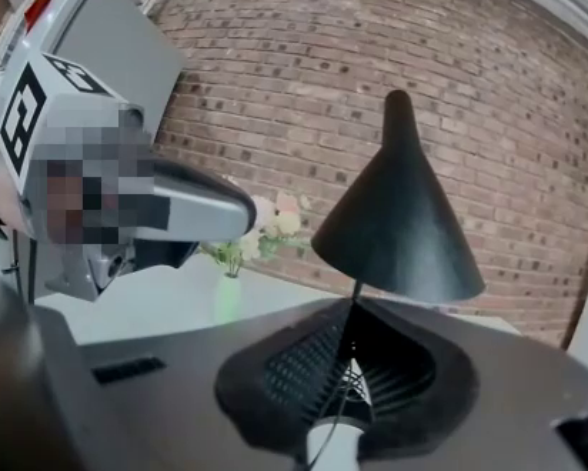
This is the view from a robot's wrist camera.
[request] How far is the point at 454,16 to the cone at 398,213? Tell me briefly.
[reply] About 46.0 inches.
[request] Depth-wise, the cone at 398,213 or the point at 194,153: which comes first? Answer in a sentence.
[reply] The cone at 398,213 is nearer the lens.
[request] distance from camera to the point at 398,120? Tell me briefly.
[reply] Estimated at 8.2 inches.
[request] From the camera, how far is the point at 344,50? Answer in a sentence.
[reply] The camera is 24.6 inches from the point at 344,50.
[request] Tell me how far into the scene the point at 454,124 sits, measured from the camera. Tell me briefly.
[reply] Approximately 22.6 inches.
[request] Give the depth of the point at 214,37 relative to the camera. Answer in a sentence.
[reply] Its depth is about 29.8 inches.
